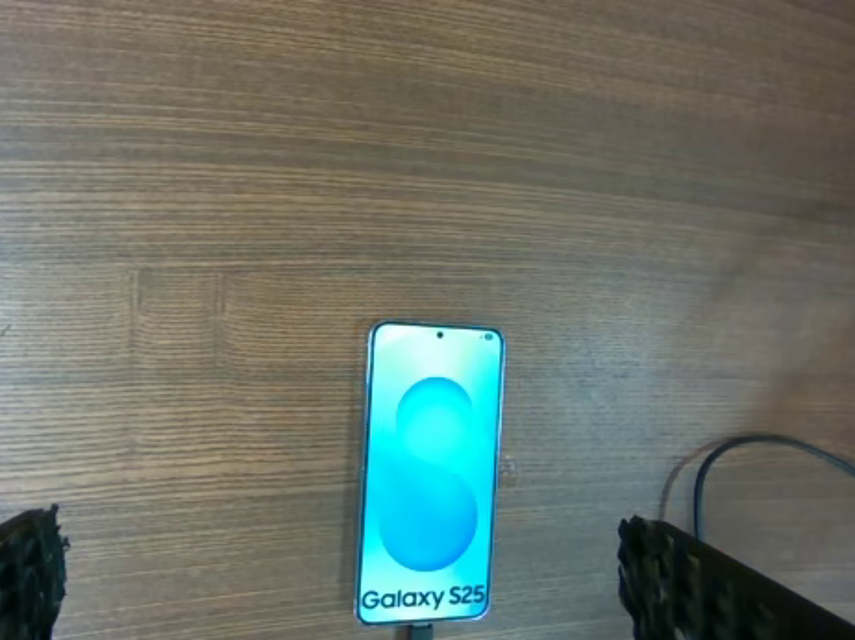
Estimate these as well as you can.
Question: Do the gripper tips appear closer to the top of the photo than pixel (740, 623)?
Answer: yes

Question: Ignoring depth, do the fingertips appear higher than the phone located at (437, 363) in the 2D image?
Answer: no

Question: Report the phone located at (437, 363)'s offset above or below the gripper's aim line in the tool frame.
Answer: 70 mm down

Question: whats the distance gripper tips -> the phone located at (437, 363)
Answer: 204 mm

